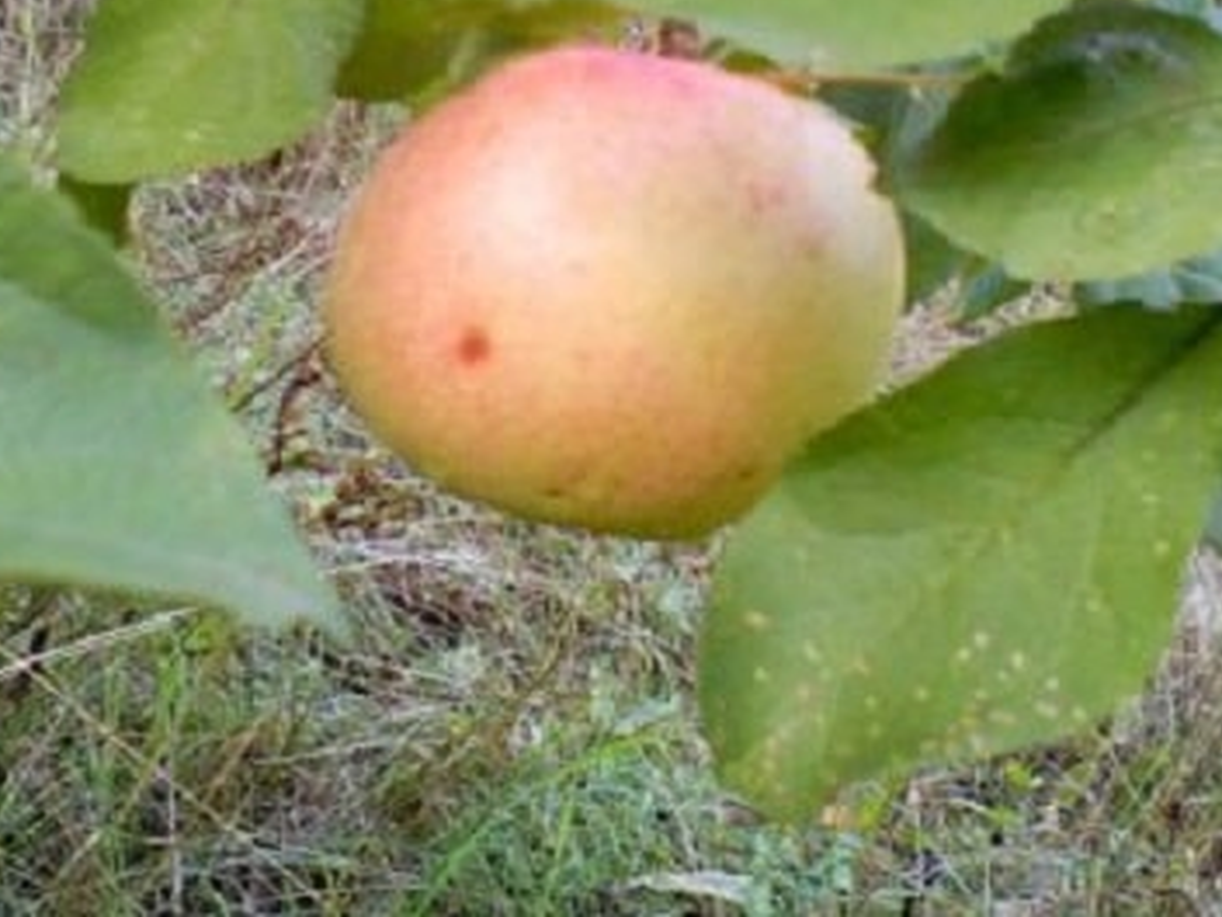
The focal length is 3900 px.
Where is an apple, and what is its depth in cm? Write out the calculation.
Position in the image: (616, 290)
Opposite edges: (331, 324), (900, 255)
Span in pixels = √((900 - 331)² + (324 - 255)²) = 573 px
Physical span ≈ 7.0 cm
Depth = focal length · physical span / span in pixels = 3900 · 7.0 / 573 = 47.6 cm
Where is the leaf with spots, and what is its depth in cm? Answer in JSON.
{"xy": [973, 554], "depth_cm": 46.7}
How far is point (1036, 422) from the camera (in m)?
0.479
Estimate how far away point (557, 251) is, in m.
0.471
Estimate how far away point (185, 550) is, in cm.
33.1
